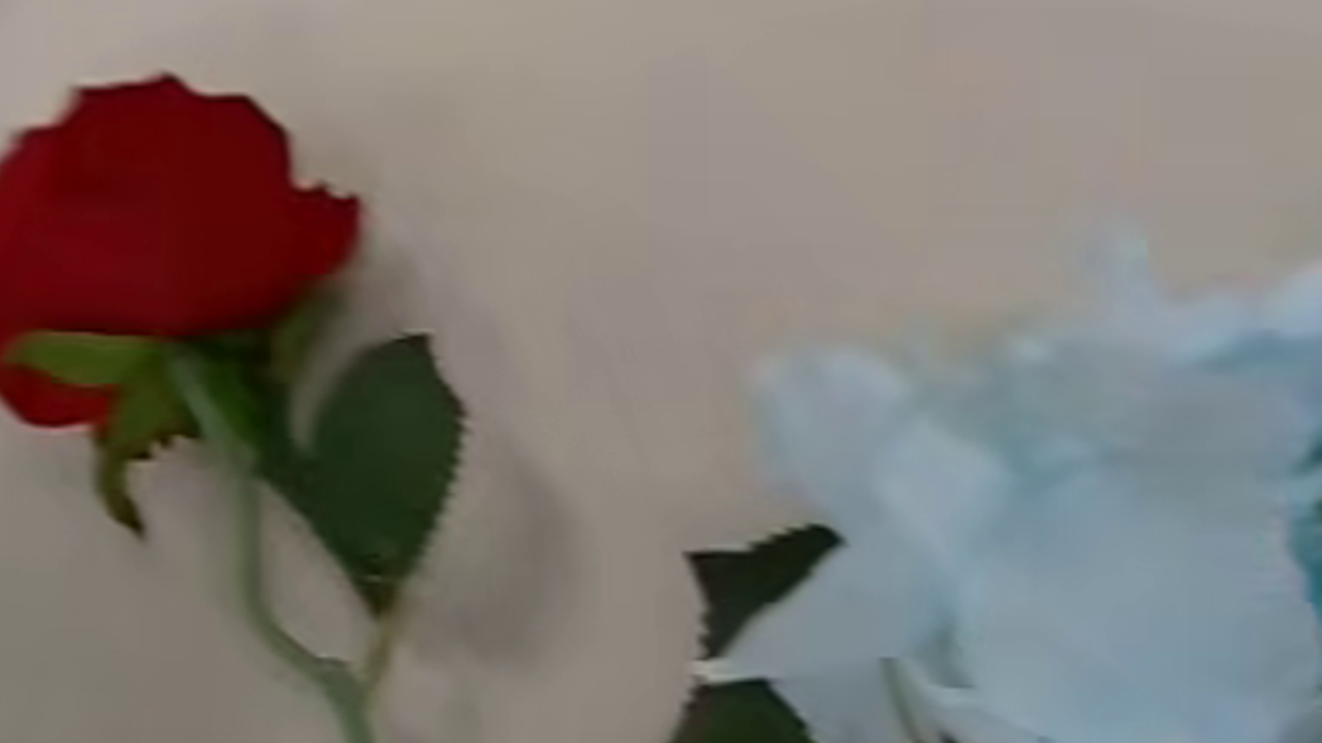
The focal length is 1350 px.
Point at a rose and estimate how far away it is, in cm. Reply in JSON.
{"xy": [166, 207], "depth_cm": 28.1}
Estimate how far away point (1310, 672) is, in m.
0.127
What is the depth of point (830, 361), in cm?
19.2
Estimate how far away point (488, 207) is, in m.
0.311
